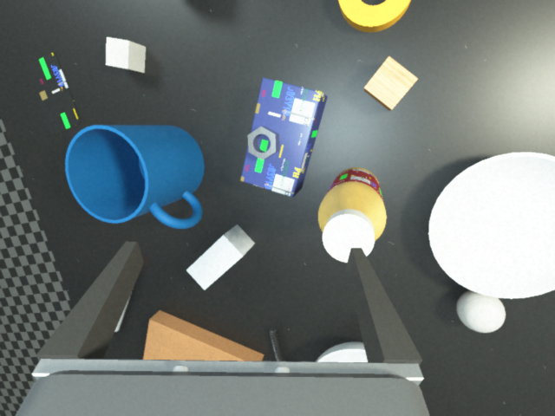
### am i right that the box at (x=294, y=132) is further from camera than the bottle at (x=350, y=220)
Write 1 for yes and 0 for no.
1

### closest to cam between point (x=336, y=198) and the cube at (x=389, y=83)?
Point (x=336, y=198)

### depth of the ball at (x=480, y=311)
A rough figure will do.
0.29 m

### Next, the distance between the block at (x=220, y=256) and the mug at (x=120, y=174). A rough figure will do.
0.15 m

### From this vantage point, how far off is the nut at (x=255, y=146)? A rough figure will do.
0.29 m

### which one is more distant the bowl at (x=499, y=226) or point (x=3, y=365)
Point (x=3, y=365)

